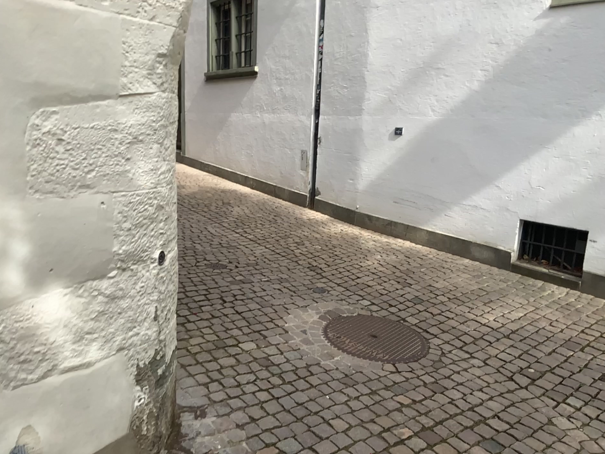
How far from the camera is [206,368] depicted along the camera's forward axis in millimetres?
2824

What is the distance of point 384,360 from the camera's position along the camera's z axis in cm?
316

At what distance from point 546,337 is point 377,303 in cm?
120

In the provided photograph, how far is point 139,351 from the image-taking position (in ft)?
6.55

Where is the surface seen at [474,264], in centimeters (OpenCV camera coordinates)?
(164, 36, 490)

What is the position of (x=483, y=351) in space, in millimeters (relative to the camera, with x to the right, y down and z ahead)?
(1189, 817, 3367)

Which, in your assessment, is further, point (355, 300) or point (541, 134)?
point (541, 134)

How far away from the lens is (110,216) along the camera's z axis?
1757 mm

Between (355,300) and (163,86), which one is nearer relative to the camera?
(163,86)

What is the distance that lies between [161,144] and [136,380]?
3.05 ft

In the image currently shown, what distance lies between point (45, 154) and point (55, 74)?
238 millimetres

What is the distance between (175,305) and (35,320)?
0.61 m

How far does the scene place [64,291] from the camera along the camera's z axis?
65.7 inches

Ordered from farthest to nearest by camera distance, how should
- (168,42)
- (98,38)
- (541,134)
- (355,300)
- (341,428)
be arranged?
(541,134) > (355,300) > (341,428) > (168,42) > (98,38)

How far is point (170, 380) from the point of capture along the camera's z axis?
2148 millimetres

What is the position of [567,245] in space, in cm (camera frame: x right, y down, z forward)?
(231, 16, 448)

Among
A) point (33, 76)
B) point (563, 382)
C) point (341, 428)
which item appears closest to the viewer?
point (33, 76)

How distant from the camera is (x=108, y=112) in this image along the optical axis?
1.69 metres

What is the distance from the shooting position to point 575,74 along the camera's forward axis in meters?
4.29

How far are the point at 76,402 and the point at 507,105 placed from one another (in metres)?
4.37

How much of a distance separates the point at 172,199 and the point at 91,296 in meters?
0.50

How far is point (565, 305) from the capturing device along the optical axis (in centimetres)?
405

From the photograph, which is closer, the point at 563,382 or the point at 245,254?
the point at 563,382
